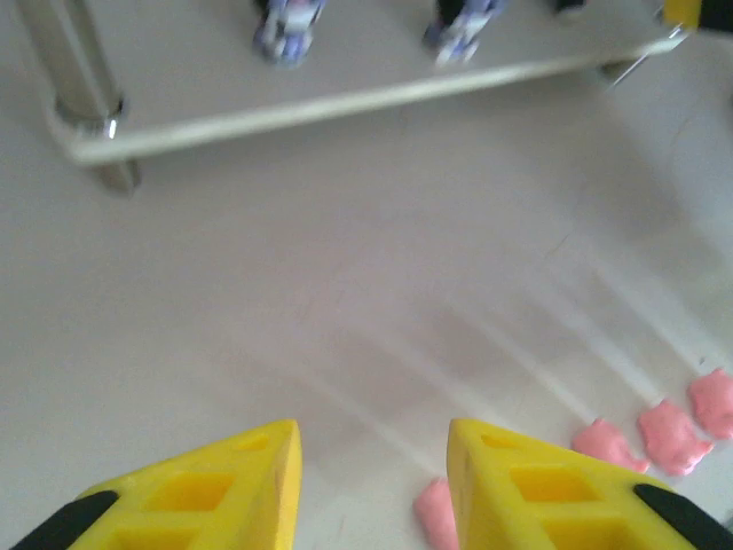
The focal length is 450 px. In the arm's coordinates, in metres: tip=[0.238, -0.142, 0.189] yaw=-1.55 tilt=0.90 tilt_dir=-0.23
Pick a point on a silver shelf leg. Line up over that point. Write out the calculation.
Silver shelf leg: pixel (60, 25)
Where the gripper would land: (279, 459)
Offset right in the picture ≈ -0.104 m
Offset up in the picture ≈ 0.143 m
Picture right, in the arm's axes = (cos(yaw), sin(yaw)) = (cos(-1.55), sin(-1.55)) = (0.021, -1.000)
Picture up, in the arm's axes = (-sin(yaw), cos(yaw)) = (1.000, 0.021)
Move = offset right · picture right + offset up · picture up = -0.104 · (0.021, -1.000) + 0.143 · (1.000, 0.021) = (0.141, 0.107) m
New position = tip + move = (0.238, -0.142) + (0.141, 0.107) = (0.379, -0.035) m
Length of the move = √(0.141² + 0.107²) = 0.177 m
Lined up before moving (within 0.02 m)? 0.177 ≥ 0.02, so no
